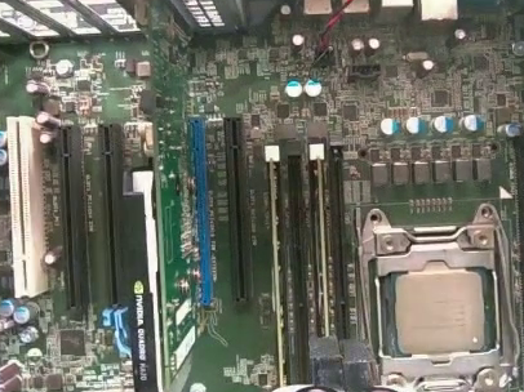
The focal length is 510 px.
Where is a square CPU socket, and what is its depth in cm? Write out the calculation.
Location: (439, 301)
Edges: (436, 263), (441, 353)
Apparent size = sqrt((441 - 436)**2 + (353 - 263)**2) = 90 px
Actual size ~ 4.4 cm
Depth = focal length * actual size / apparent size = 510 * 4.4 / 90 = 24.9 cm
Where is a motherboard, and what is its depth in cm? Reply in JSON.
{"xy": [200, 206], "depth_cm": 24.7}
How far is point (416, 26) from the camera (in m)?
0.244
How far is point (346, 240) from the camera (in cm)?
25.5
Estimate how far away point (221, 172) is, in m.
0.254
